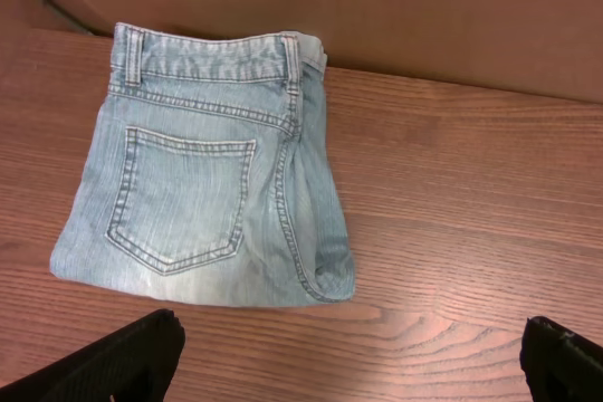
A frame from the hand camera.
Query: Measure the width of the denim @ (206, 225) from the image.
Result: The width across the denim @ (206, 225) works out to 0.23 meters.
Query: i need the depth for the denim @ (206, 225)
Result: The camera sees the denim @ (206, 225) at a depth of 0.33 meters.
